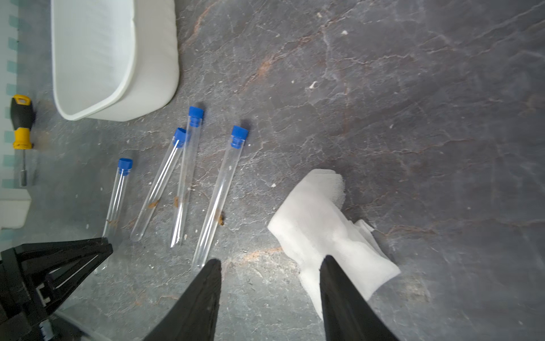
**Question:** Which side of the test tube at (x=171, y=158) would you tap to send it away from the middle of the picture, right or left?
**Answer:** Right.

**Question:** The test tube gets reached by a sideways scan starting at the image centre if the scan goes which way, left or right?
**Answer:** Left.

